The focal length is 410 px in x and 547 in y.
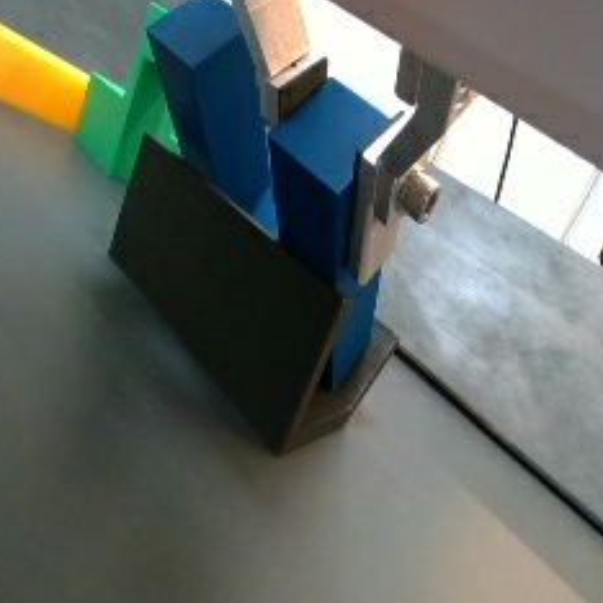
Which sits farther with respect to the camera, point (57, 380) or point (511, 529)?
point (511, 529)

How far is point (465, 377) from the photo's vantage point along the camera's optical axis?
1.110 ft

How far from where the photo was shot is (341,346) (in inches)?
6.92

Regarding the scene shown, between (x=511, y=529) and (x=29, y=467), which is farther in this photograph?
(x=511, y=529)

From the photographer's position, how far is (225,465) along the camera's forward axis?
4.92 inches

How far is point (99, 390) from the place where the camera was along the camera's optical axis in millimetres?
120

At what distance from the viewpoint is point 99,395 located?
4.66 inches

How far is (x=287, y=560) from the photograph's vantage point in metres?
0.109

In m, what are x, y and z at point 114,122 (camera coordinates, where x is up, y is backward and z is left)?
(0.102, -0.304, 0.141)

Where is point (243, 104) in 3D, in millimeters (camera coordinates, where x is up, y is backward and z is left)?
(63, -172, 25)

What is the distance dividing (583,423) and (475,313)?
106 mm

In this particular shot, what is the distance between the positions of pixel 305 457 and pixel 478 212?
0.362 metres

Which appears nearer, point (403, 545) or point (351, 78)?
point (403, 545)

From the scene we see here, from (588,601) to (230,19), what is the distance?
9.86 inches

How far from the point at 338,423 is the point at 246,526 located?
8.0 cm

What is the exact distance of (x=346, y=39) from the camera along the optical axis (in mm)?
624

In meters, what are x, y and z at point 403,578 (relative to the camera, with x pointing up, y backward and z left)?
(-0.067, -0.128, -0.033)

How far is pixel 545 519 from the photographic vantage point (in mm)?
243

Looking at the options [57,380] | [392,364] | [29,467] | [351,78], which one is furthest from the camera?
[351,78]

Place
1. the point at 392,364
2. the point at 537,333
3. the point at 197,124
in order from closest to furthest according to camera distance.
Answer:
the point at 197,124
the point at 392,364
the point at 537,333

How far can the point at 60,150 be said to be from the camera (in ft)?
0.946

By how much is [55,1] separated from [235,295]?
1.348ft

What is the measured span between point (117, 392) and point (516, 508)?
0.721ft
